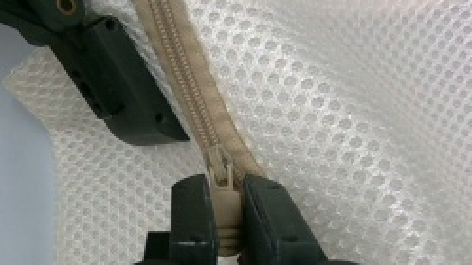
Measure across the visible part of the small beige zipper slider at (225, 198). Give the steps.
Physical size ≈ 2.6 cm
Endpoints: (218, 144), (234, 255)
Apparent size = √((234 - 218)² + (255 - 144)²) = 112 px
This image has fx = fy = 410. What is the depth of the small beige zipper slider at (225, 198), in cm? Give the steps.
Distance = focal length · physical size / apparent size = 410 · 2.6 / 112 = 9.5 cm
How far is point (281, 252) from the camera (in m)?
0.070
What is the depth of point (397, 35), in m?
0.157
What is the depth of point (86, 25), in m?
0.106
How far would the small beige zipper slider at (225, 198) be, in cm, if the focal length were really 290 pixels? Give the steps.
Distance = focal length · physical size / apparent size = 290 · 2.6 / 112 = 6.7 cm
